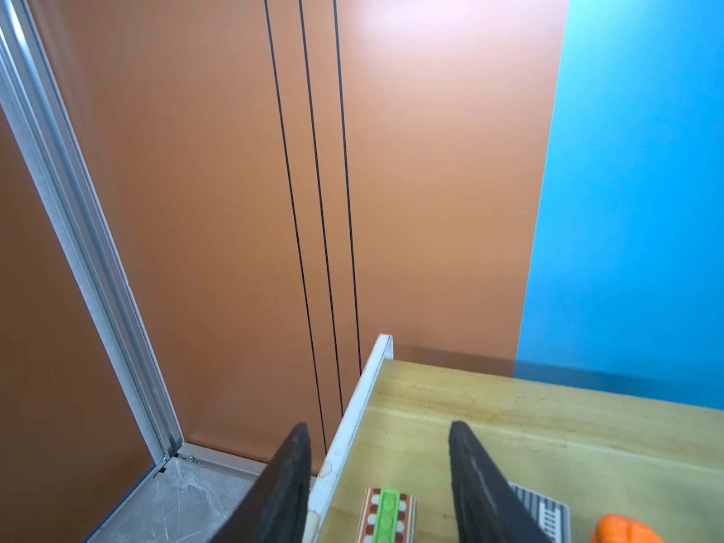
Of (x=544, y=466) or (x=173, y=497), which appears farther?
(x=173, y=497)

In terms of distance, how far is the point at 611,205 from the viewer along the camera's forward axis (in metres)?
0.275

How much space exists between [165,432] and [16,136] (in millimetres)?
507

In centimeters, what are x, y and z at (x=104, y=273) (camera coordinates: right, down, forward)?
(-39.9, 0.2, 50.0)

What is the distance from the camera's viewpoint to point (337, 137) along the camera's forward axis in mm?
329

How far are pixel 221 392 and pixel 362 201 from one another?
42.7cm

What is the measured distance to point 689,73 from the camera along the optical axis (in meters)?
0.225

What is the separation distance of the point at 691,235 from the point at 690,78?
5.01 inches

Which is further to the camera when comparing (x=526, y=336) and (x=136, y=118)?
(x=136, y=118)

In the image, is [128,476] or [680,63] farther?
[128,476]

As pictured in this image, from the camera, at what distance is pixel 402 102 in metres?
0.297

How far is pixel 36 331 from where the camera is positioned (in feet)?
1.468

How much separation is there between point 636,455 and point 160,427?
2.380ft

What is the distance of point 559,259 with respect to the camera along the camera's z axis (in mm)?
307

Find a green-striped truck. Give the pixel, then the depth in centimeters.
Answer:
(388, 517), 13.1 centimeters

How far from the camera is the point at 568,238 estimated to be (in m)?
0.297

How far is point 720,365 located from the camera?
29.9 centimetres

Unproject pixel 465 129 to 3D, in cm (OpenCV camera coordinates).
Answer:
(10.2, -13.1, 28.9)
